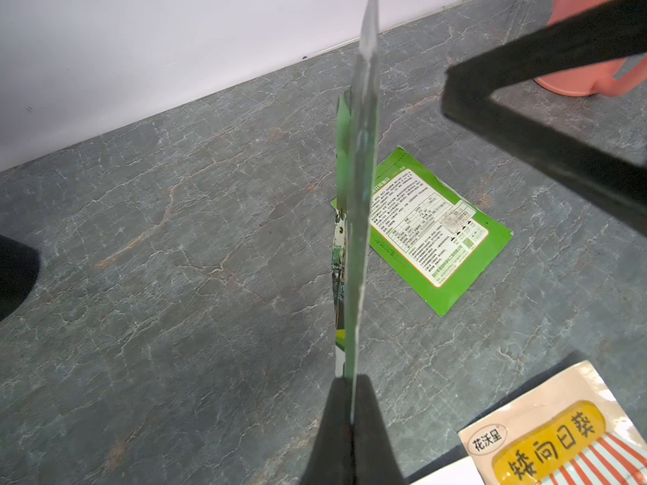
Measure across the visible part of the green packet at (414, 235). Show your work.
Physical size: about 10.2 cm
Edge pixels: (390, 264), (453, 191)
Size in pixels = sqrt((453 - 390)^2 + (264 - 191)^2) = 96 px
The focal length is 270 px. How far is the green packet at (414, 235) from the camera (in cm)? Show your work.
Depth = focal length * physical size / size in pixels = 270 * 10.2 / 96 = 28.7 cm
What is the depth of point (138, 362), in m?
0.241
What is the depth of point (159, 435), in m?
0.216
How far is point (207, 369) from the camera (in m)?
0.234
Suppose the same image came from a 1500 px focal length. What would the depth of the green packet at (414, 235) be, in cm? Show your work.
Depth = focal length * physical size / size in pixels = 1500 * 10.2 / 96 = 159.4 cm
